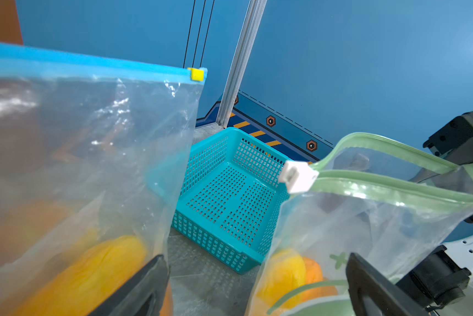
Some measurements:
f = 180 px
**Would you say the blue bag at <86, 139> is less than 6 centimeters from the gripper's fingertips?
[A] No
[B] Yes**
[A] No

